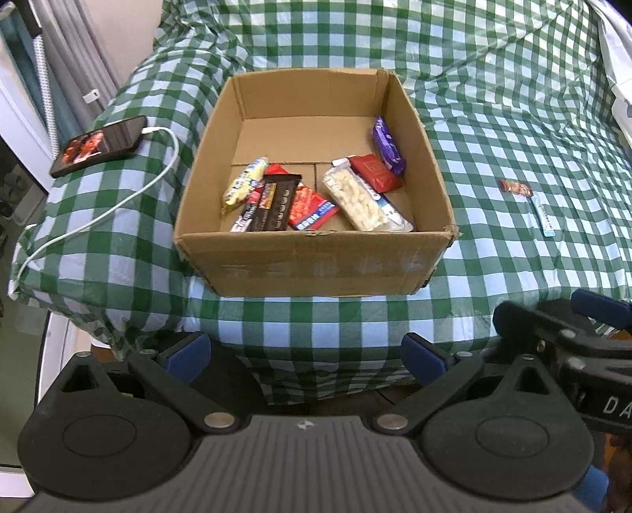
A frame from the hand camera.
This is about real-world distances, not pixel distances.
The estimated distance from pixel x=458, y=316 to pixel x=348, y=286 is 0.15 metres.
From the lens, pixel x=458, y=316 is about 0.34 metres away.
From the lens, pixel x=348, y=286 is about 0.34 metres away.
